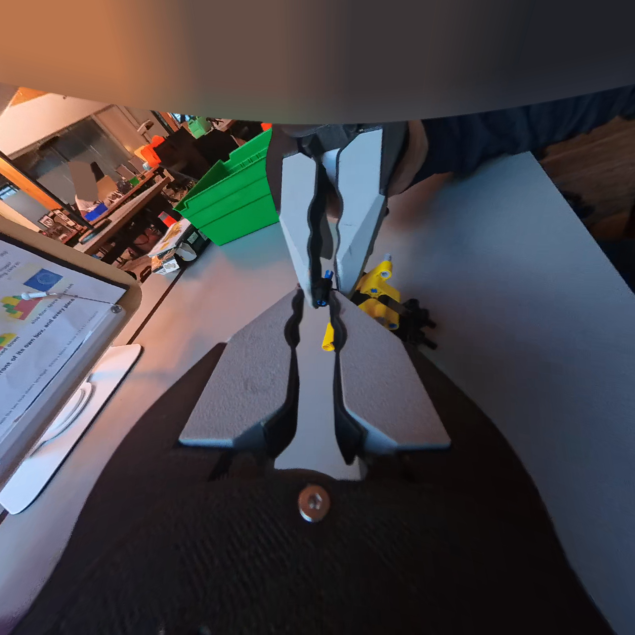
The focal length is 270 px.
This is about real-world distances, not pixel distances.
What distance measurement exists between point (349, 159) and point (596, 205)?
57.21 inches

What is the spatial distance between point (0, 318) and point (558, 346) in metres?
0.514

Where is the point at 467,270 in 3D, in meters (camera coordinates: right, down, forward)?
(0.122, -0.038, 0.216)

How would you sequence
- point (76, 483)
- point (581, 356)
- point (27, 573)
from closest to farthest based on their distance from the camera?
point (581, 356) < point (27, 573) < point (76, 483)

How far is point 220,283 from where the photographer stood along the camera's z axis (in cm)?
43.3

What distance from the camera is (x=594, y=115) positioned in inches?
9.45

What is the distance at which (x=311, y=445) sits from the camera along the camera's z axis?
0.612ft

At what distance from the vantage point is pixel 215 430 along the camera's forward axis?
0.067 metres

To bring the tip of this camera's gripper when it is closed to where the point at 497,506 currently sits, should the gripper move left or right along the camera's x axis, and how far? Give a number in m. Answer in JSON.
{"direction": "right", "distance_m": 0.036}

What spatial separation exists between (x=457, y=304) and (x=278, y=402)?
17.7 centimetres

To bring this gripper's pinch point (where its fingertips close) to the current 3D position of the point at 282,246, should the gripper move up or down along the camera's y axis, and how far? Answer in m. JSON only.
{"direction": "up", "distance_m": 0.094}

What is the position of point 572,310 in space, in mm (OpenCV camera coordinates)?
(154, -4, 161)

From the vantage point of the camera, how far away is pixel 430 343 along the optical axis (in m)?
0.187

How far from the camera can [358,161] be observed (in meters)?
0.154

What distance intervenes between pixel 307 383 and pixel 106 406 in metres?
0.313

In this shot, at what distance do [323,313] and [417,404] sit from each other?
198mm

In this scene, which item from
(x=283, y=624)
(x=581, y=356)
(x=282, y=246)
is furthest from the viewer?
(x=282, y=246)

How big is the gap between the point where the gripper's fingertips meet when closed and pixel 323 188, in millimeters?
71

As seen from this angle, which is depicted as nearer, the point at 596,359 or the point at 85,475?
the point at 596,359

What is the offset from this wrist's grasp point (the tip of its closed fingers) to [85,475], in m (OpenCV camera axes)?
(-0.249, 0.185, 0.134)

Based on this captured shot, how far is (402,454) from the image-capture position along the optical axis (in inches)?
2.46

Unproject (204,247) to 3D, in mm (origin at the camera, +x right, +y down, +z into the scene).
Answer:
(-250, -156, 590)

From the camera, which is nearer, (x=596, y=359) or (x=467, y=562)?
(x=467, y=562)

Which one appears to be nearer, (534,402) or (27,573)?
(534,402)

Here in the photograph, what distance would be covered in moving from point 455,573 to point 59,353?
41.4 cm

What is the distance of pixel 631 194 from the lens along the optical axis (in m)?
1.018

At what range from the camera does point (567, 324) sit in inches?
6.20
